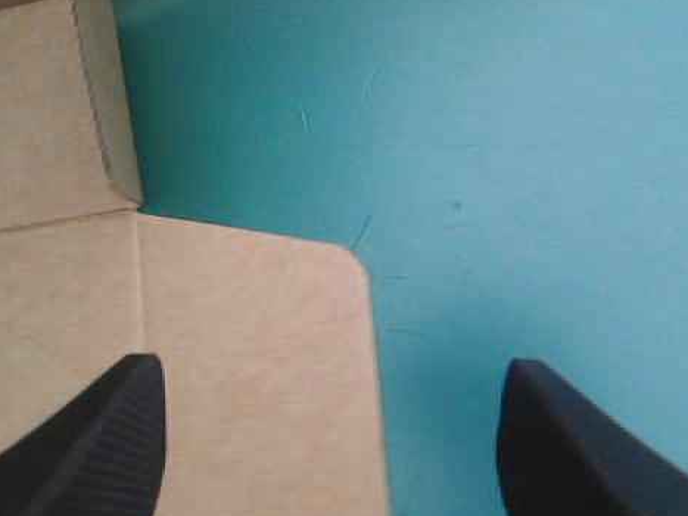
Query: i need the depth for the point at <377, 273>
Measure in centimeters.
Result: The point at <377, 273> sits about 29.4 centimeters away.
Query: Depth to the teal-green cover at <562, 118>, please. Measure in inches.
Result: 11.4 inches or so.
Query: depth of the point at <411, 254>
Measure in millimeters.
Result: About 293 millimeters from the camera.
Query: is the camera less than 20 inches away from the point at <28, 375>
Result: Yes
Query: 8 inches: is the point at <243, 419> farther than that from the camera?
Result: Yes
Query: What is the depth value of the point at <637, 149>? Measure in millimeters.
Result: Its depth is about 284 millimeters.
